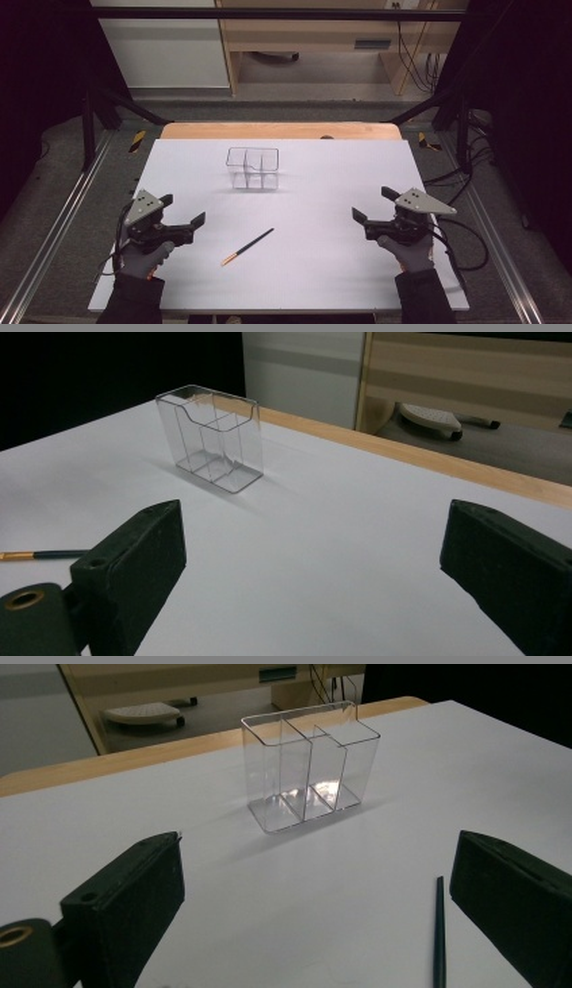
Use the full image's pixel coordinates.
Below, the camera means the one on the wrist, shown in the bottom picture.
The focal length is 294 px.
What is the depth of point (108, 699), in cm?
120.4
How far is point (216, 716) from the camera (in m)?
1.955
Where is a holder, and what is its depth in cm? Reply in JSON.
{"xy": [310, 765], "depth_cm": 26.5}
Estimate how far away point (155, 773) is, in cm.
37.7
